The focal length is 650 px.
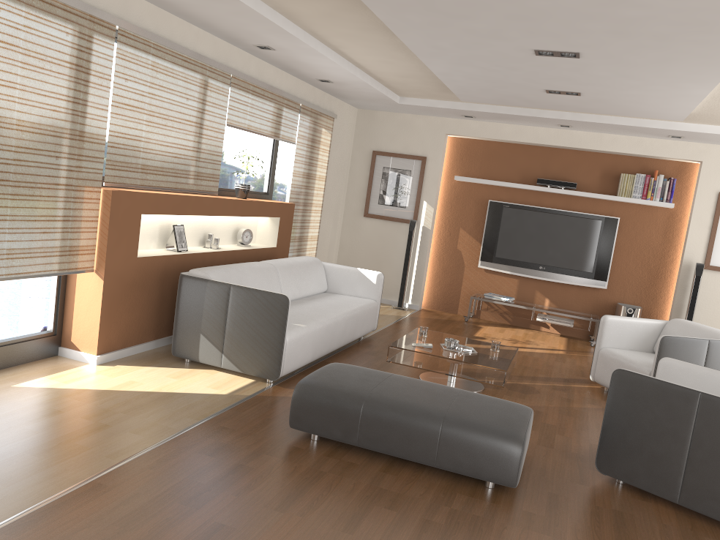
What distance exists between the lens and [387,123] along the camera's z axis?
8.53m

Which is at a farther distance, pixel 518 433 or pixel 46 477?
pixel 518 433

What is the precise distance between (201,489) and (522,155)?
21.2 feet

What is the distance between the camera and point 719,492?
10.6ft

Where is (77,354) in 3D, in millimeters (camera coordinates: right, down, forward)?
(-1951, 585, 4502)

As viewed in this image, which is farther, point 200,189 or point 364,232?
point 364,232

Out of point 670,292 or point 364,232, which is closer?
point 670,292

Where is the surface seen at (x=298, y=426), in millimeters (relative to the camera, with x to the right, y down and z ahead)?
(-344, 871, 3617)

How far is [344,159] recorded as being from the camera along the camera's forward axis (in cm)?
850

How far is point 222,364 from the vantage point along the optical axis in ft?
15.2

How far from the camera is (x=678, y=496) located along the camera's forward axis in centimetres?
337

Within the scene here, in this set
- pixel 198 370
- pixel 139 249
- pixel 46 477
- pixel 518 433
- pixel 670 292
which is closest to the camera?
pixel 46 477

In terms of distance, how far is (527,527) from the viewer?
118 inches

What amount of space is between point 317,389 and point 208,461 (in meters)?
0.69

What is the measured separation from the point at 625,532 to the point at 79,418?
2.86m

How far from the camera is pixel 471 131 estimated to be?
8.18m

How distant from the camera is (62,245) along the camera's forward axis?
13.5 feet

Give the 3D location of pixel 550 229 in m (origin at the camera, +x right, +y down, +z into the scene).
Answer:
(2.38, -0.51, 8.09)

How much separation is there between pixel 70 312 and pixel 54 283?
23 cm

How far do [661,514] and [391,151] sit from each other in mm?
6018

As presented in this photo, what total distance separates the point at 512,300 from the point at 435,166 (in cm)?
198

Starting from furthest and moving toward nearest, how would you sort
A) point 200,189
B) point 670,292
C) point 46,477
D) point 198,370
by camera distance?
point 670,292 → point 200,189 → point 198,370 → point 46,477

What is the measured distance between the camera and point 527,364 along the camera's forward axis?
631 cm
